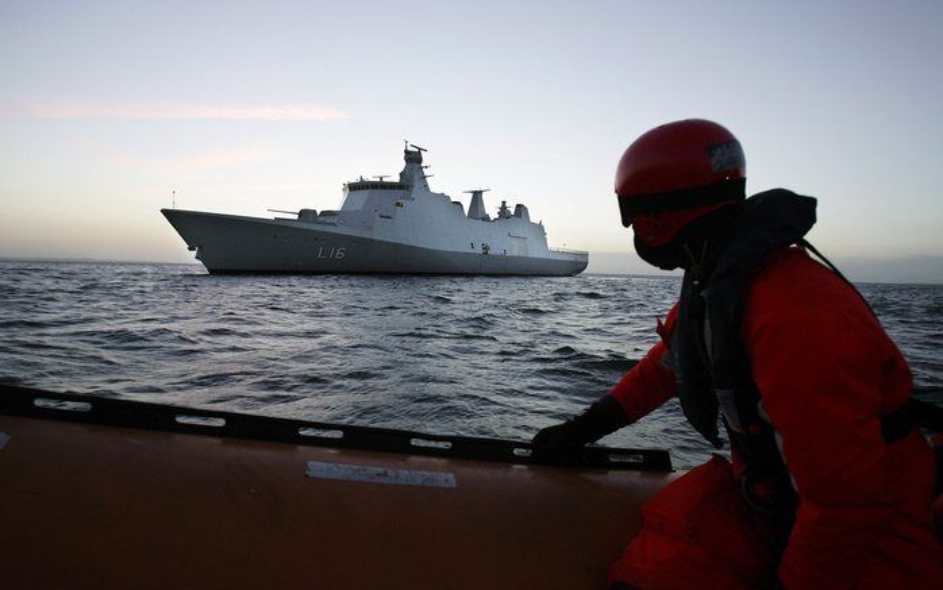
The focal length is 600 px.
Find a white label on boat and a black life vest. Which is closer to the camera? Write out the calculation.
White label on boat: pixel (380, 474), depth ≈ 154.0 cm
Black life vest: pixel (724, 346), depth ≈ 111.4 cm
Depths: 111.4 < 154.0
Closer to the camera: black life vest
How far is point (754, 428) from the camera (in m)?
1.16
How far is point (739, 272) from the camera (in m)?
1.10
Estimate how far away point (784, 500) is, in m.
1.16
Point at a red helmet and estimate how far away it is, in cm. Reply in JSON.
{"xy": [678, 177], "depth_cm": 123.9}
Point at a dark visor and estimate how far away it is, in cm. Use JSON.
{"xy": [681, 199], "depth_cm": 123.9}
